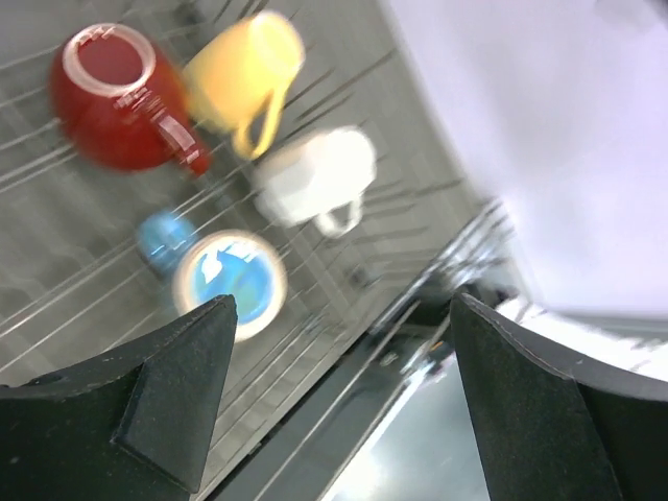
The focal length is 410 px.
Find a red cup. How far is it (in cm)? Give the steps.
Position in the image: (110, 95)
Endpoints: (64, 130), (182, 86)
Size in pixels = √((182 - 64)² + (130 - 86)²) = 126 px
True size ≈ 9.8 cm
Depth = focal length × true size / size in pixels = 410 × 9.8 / 126 = 31.9 cm
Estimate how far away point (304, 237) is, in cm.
52.8
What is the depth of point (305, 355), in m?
0.524
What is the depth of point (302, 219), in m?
0.432
